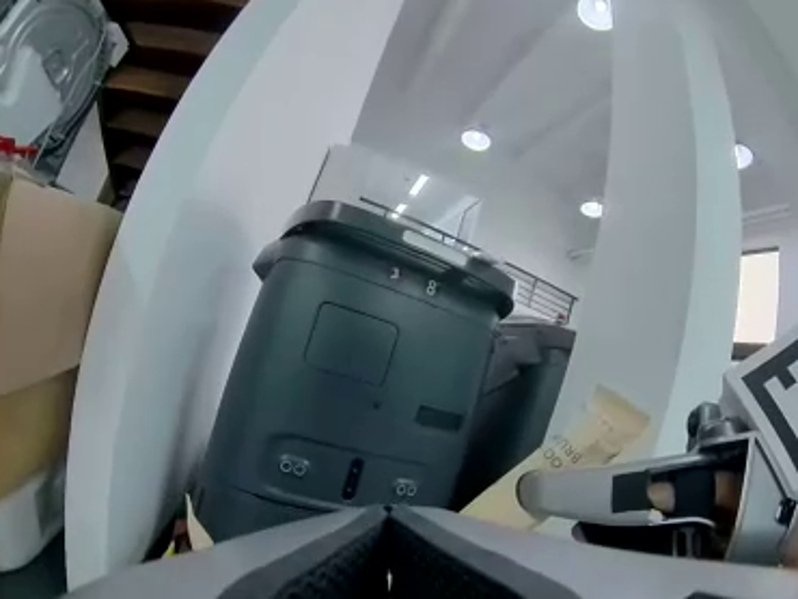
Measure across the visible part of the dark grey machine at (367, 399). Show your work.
Physical span: about 50.3 cm
Endpoints: (237, 358), (469, 431)
Span in pixels = sqrt((469 - 237)^2 + (431 - 358)^2) = 243 px
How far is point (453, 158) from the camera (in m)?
5.297
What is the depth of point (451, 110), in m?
4.715
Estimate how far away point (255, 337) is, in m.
0.592
